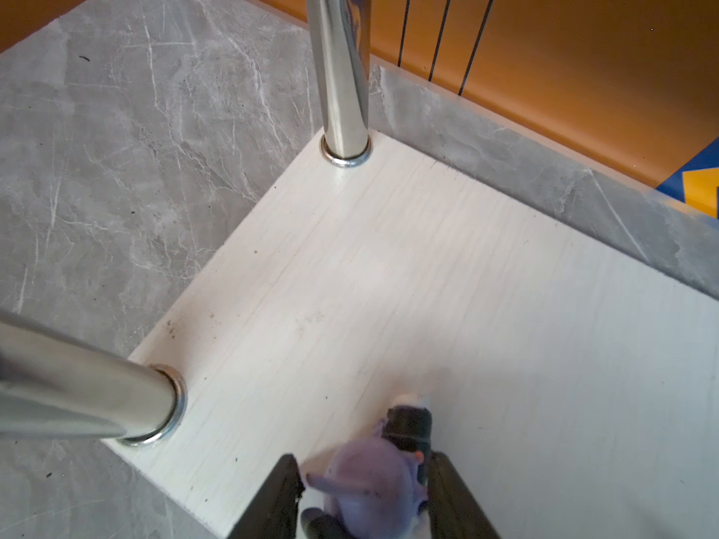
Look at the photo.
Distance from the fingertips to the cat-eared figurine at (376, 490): 1.0 cm.
